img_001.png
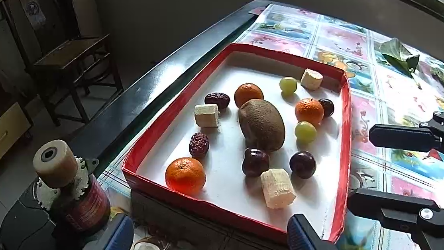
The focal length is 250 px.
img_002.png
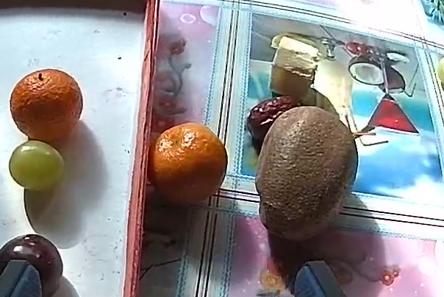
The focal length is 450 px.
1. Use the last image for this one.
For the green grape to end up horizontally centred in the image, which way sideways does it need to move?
Right
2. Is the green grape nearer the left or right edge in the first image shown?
Right
